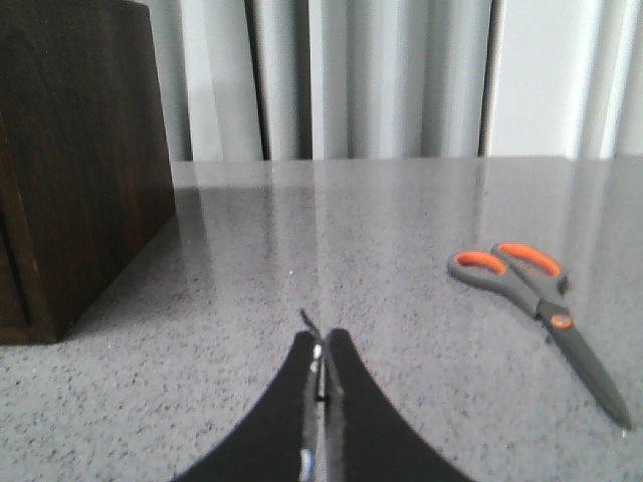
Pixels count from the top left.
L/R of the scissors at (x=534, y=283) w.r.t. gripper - right
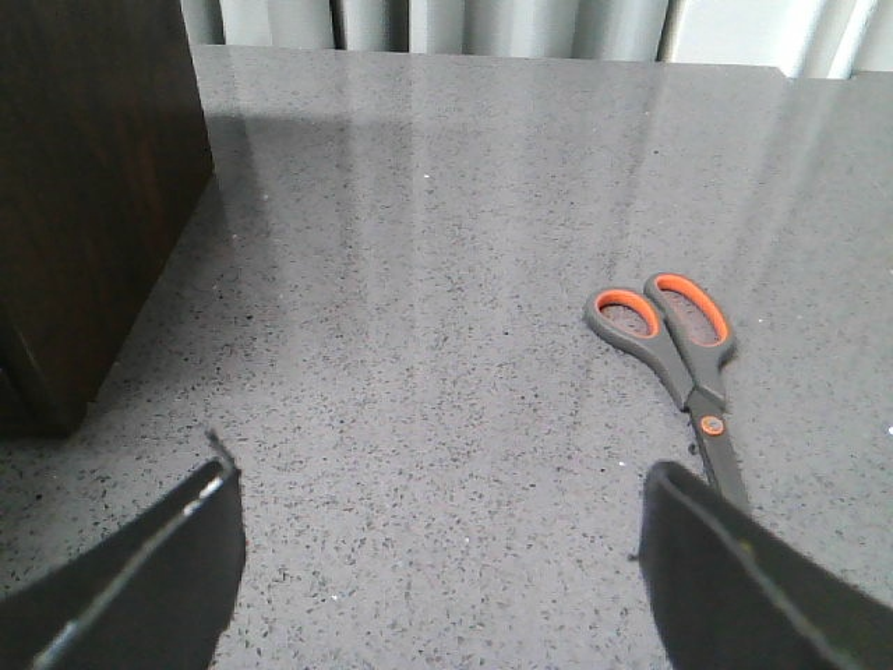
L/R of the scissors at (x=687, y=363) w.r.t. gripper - right
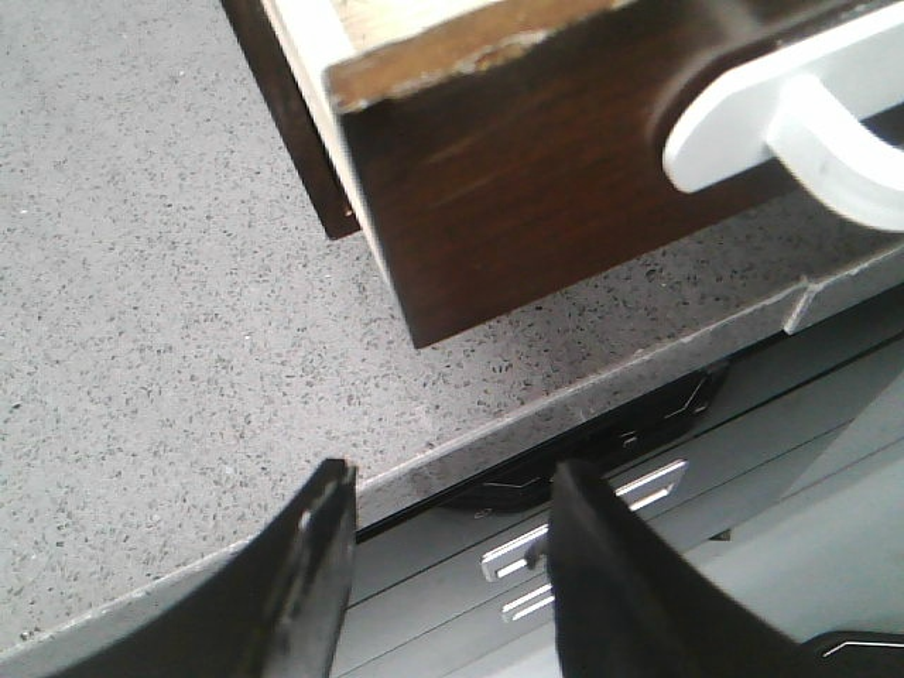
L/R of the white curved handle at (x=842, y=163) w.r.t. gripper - right
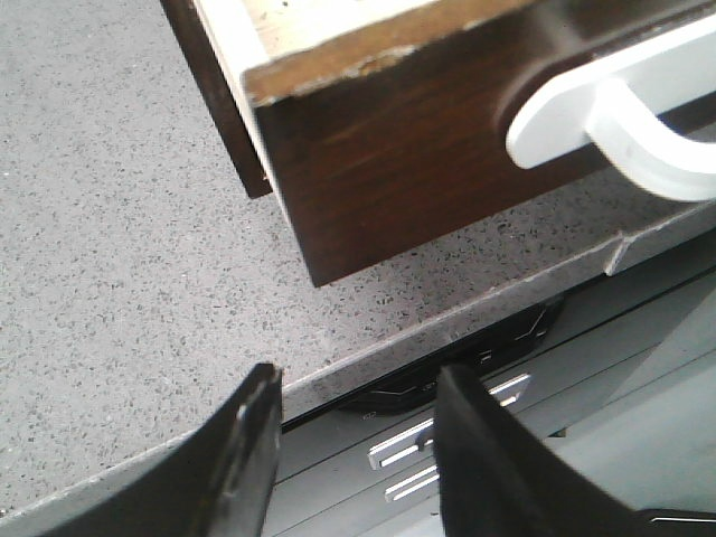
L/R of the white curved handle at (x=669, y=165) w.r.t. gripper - right
